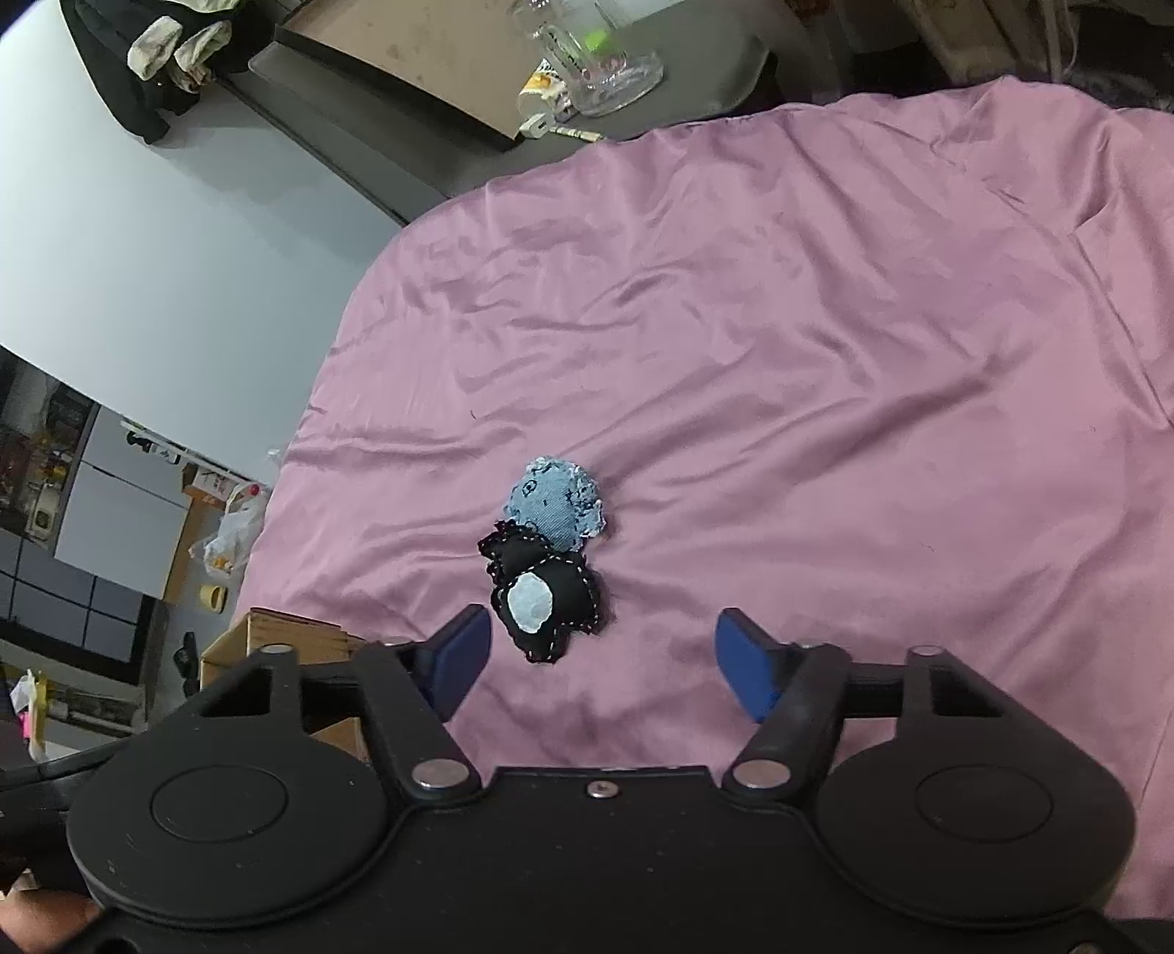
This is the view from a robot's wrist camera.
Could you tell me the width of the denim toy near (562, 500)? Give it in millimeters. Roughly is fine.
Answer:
41mm
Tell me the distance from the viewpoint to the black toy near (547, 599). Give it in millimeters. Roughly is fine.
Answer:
249mm
